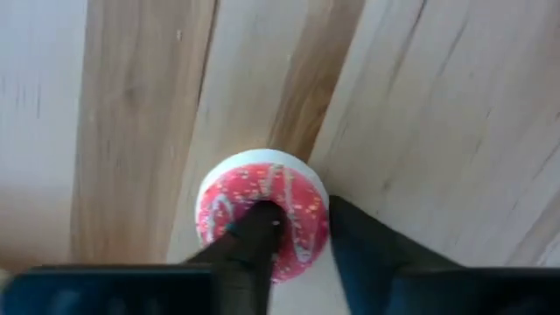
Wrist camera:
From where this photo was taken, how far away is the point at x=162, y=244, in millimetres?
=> 125 millimetres
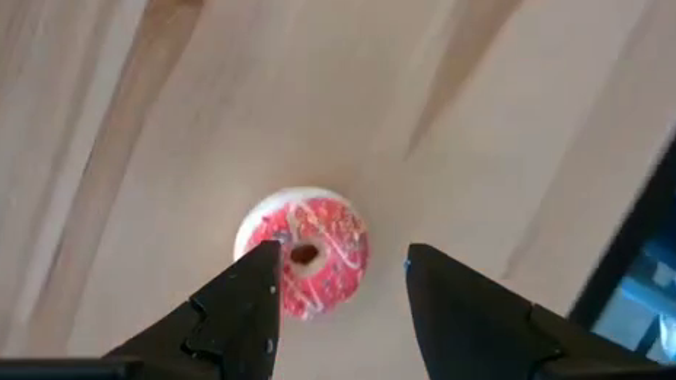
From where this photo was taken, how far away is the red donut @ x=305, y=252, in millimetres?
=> 176 millimetres
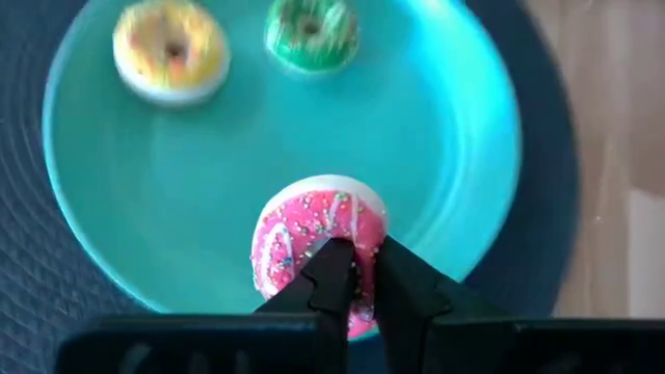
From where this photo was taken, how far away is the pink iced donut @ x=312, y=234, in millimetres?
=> 94 millimetres
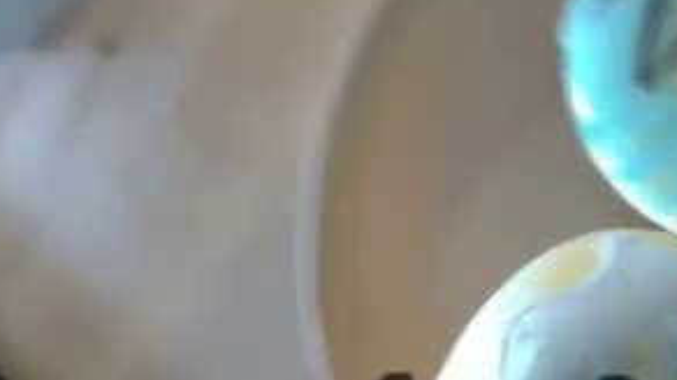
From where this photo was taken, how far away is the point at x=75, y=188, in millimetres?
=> 270 millimetres
